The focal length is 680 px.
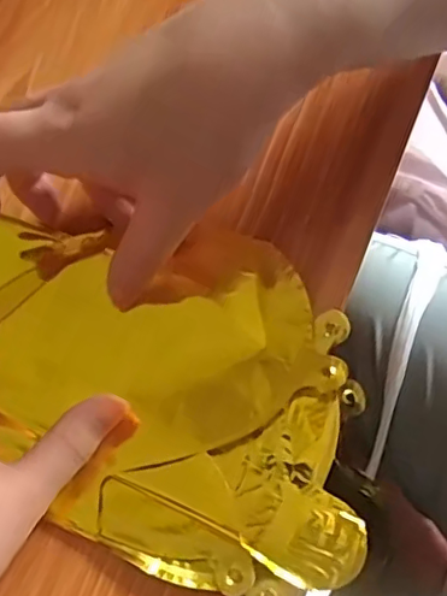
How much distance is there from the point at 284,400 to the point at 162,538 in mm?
75

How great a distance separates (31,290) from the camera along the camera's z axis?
1.020 ft

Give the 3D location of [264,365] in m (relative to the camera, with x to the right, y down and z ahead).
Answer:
(0.017, 0.029, 0.288)

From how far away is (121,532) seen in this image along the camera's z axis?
0.268 meters

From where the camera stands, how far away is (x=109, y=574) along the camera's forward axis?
262mm

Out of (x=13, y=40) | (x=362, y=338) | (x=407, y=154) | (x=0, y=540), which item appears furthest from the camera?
(x=407, y=154)

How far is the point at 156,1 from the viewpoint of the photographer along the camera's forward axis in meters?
0.390

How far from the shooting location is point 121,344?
29.7 cm

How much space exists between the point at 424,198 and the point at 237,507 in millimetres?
836

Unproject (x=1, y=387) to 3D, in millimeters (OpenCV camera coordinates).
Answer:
(-97, 39, 294)

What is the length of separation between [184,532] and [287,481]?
0.046 metres

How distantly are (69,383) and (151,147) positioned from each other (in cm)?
11.0

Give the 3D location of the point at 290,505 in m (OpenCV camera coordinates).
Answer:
(0.027, 0.083, 0.267)

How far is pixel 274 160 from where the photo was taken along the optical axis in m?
0.352

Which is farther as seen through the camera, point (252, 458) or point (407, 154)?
point (407, 154)

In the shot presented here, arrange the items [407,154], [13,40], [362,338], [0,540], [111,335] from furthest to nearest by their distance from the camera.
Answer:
[407,154] > [362,338] > [13,40] > [111,335] > [0,540]

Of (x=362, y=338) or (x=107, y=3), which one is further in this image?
(x=362, y=338)

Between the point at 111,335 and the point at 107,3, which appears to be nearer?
the point at 111,335

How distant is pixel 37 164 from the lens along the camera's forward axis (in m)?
0.259

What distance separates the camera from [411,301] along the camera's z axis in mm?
522

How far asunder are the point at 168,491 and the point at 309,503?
2.24 inches

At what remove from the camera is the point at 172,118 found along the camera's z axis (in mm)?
240

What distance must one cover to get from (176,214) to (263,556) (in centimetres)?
13.6
